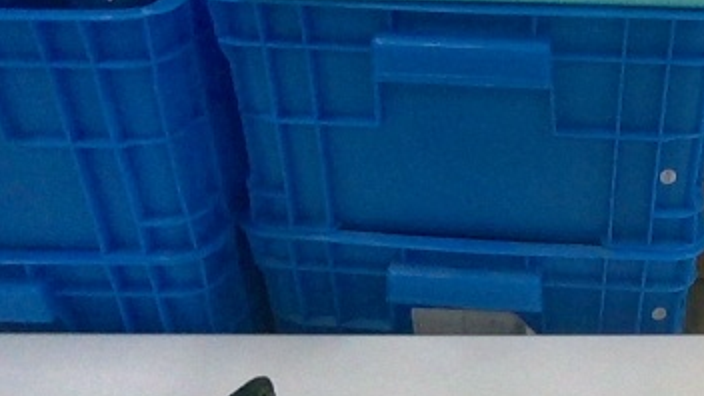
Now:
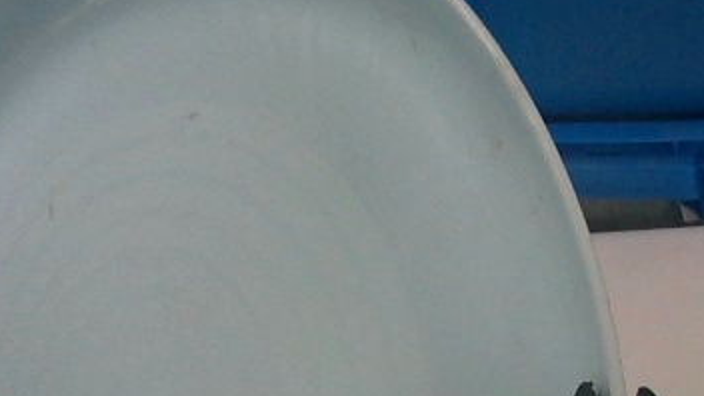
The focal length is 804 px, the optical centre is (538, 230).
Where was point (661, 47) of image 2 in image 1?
[523, 173]
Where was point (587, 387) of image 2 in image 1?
on the gripper
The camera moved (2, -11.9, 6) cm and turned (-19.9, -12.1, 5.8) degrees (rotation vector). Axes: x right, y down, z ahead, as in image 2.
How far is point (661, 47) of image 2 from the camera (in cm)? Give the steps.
Match in image 1: (523, 173)
Lens distortion: small
Without the rotation = (523, 173) rotated by (19.9, 12.1, -5.8) degrees = (681, -139)
Parallax in y = -139 - 47 = -186 px
Pixels from centre = -139 - 230 = -369 px
Depth = (focal length * move down - pixels from centre * move ahead) / parallax = (804 * (-11.9) - (-369) * 6) / (-186) = (-9567.6 - (-2214)) / (-186) = -7353.6 / (-186) = 39.5 cm
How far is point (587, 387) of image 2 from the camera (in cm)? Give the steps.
Match in image 1: it moves with the camera, so can't triangulate
Estimated depth ≈ 9.1 cm
